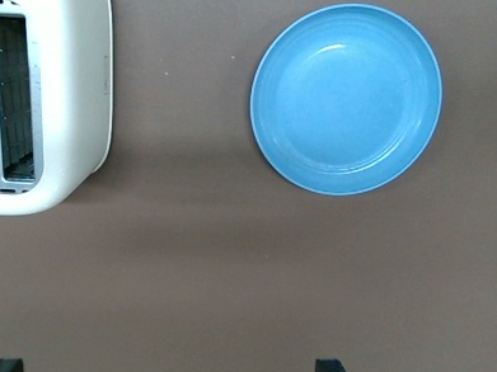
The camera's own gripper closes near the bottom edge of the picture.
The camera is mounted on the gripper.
**If the end effector travels 20 centimetres straight along where it's pointed, does it stop short of the round shallow blue plastic plate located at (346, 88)? Write 1 for yes and 0 for no.**
1

**Give me the in-plane correction for aiming the gripper at the round shallow blue plastic plate.**
right by 16.3 centimetres, up by 13.1 centimetres

